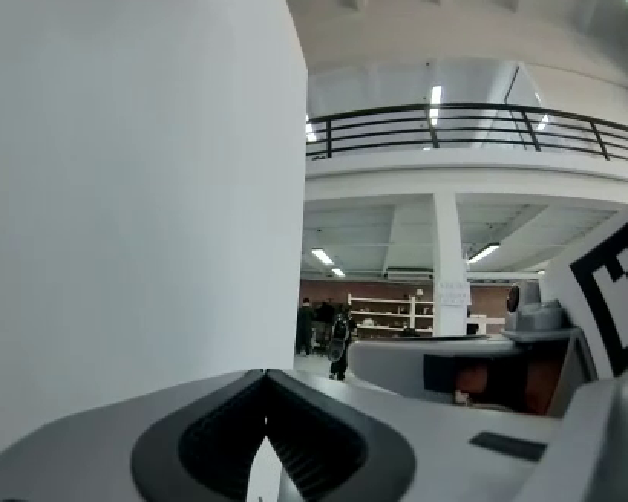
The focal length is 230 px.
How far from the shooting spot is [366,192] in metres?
2.51

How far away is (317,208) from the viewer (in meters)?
2.85

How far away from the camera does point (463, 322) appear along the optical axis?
2118 mm

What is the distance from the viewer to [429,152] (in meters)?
2.33

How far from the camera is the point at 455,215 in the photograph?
2.27 m

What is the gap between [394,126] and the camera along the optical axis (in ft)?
9.11

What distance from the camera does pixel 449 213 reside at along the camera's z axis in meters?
2.29

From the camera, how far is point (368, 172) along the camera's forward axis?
2514 mm
